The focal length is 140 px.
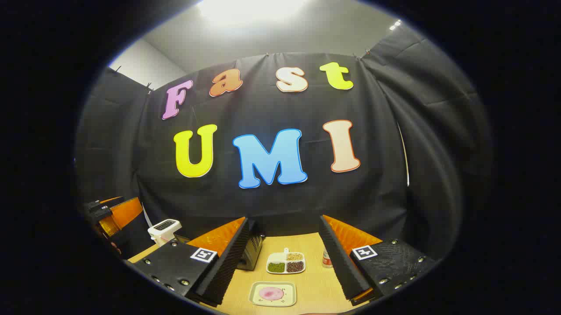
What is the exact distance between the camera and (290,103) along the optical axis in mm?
706

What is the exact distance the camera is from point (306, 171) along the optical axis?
688mm

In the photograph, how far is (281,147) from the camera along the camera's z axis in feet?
2.261

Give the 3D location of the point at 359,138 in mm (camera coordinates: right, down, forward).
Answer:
(435, -144, 684)

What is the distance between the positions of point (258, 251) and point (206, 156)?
612 mm

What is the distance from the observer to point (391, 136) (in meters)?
0.640

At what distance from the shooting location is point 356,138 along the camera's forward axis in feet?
2.247

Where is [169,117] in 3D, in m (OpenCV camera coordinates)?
(-0.724, -0.324, 0.653)

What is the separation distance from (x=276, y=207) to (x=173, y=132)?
80.1cm

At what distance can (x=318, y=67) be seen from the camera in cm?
72.7

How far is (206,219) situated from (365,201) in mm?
942

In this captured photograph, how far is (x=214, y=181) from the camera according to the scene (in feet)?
2.271

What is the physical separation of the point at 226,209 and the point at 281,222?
0.313m

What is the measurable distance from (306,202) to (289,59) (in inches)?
41.53

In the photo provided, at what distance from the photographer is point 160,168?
619mm

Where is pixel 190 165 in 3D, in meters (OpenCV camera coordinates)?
(-0.516, 0.031, 0.683)

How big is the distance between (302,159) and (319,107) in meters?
0.343

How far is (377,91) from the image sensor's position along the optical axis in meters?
0.658
